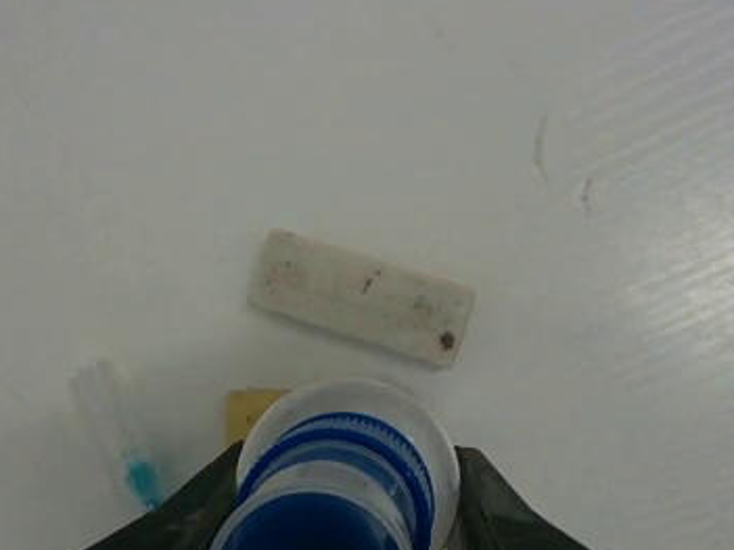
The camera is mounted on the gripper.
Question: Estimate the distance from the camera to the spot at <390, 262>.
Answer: That's 201 mm.

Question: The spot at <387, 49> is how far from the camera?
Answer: It's about 215 mm away.

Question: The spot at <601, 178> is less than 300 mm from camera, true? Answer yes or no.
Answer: Yes

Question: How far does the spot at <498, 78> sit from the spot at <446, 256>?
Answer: Roughly 46 mm.

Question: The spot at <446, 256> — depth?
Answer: It's roughly 208 mm from the lens.

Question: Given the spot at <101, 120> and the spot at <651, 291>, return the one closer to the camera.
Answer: The spot at <651, 291> is closer to the camera.

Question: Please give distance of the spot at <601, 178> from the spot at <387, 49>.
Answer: My estimate is 63 mm.

